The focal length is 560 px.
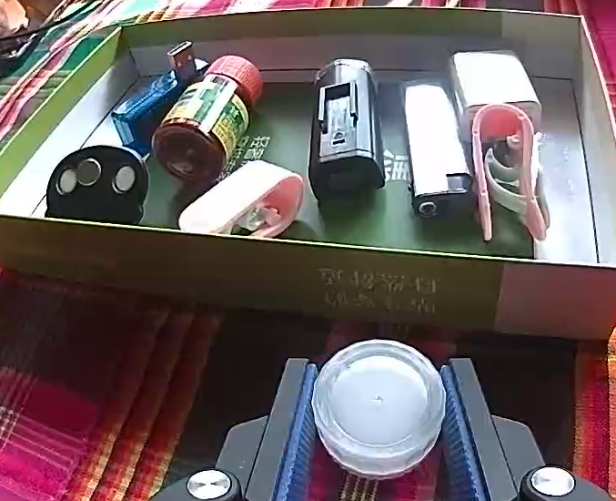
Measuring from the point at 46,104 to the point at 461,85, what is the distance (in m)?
0.189

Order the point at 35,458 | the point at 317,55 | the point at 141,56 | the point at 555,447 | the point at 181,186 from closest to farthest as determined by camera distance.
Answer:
the point at 555,447 < the point at 35,458 < the point at 181,186 < the point at 317,55 < the point at 141,56

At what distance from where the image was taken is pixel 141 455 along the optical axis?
0.519 ft

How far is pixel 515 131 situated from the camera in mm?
185

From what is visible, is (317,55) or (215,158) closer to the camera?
(215,158)

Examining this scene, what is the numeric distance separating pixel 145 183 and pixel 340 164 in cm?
7.8

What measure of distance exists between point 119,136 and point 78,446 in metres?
0.161

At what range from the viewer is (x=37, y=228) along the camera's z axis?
18.5 cm

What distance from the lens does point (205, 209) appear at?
182 mm

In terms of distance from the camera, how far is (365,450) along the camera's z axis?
0.347 ft

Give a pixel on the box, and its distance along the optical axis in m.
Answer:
(412, 294), 0.156 m

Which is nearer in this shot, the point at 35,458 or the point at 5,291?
the point at 35,458

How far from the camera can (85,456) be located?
160mm

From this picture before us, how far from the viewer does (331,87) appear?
222mm

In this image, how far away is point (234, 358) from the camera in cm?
17.6

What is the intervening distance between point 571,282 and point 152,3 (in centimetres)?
37.0

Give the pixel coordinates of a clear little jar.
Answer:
(378,417)

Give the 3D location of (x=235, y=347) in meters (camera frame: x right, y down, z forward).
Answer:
(-0.024, 0.031, 0.178)

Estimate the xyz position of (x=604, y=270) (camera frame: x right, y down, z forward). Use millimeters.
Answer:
(76, 5, 130)
